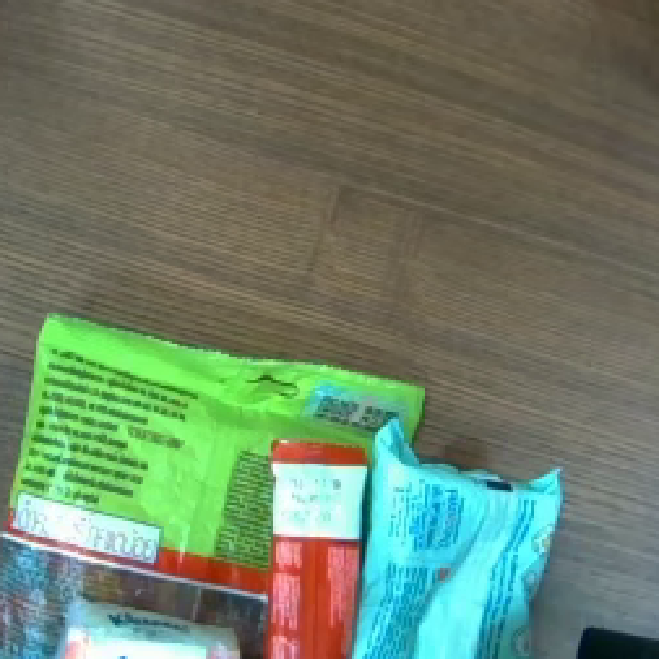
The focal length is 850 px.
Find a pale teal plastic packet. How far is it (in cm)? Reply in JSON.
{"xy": [462, 527], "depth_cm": 28.9}
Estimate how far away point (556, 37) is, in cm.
35.8
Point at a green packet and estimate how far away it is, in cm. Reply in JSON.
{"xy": [157, 415], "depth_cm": 28.6}
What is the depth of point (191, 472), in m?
0.286
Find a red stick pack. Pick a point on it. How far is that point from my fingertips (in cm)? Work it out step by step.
Where the fingertips would meet: at (251, 623), depth ≈ 9.5 cm
Red stick pack: at (313, 558), depth ≈ 28.3 cm
Forward = object depth − fingertip depth = 28.3 − 9.5 = 18.8 cm
Right of the fingertips ≈ 1.9 cm
Down from the fingertips ≈ 4.5 cm
Straight-line distance = √(forward² + right² + down²) = √(18.8² + 1.9² + 4.5²) = 19.4 cm
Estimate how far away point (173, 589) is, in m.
0.277
